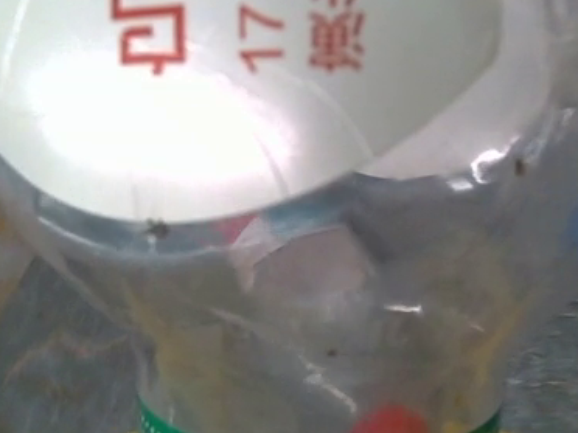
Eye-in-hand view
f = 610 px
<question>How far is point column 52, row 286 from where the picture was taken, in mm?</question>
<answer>558 mm</answer>
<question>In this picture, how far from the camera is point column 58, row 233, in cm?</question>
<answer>6.1 cm</answer>
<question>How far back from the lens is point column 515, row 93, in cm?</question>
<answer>5.4 cm</answer>
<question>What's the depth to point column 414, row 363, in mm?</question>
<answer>55 mm</answer>
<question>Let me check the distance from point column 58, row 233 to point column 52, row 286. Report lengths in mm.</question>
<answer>536 mm</answer>
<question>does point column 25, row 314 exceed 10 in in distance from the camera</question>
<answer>yep</answer>
